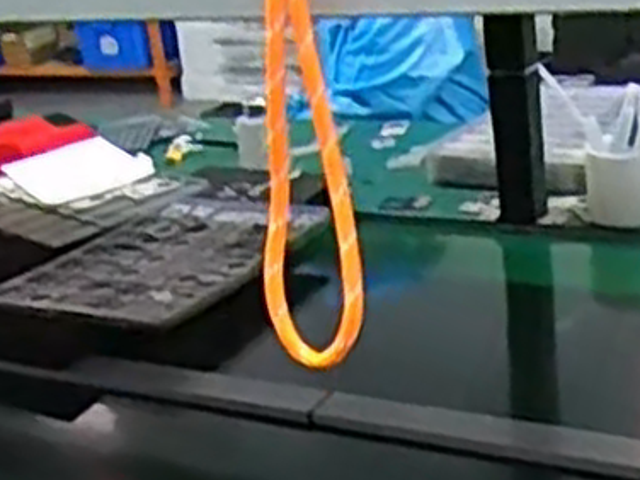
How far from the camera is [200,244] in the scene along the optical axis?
1.318 metres

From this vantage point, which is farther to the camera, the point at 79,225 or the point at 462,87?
the point at 462,87

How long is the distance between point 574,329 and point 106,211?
1.936 ft

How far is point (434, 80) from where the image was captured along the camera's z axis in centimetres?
195.9

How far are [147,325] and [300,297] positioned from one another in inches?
10.69

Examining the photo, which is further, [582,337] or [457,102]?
[457,102]

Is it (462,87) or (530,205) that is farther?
(462,87)

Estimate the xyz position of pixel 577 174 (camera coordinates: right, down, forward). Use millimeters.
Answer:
(301, -77, 1383)

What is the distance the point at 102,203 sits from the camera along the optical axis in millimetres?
1523

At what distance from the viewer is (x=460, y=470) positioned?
148.3 centimetres

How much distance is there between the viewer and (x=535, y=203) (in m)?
1.327

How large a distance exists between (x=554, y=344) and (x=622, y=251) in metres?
0.148

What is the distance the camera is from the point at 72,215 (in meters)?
1.491

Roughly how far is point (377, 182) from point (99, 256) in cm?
42.2

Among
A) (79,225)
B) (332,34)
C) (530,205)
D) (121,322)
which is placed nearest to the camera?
(121,322)

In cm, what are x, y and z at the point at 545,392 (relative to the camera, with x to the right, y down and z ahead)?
(27.3, 18.4, 143.1)

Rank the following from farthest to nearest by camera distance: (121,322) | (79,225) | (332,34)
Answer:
1. (332,34)
2. (79,225)
3. (121,322)

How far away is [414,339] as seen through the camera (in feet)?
4.616

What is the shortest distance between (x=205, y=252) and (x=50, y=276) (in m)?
0.169

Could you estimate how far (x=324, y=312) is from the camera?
4.600 ft

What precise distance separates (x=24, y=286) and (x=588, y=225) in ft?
2.013

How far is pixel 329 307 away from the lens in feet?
4.467

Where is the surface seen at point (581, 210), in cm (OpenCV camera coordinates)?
(29.4, -3.4, 133.4)
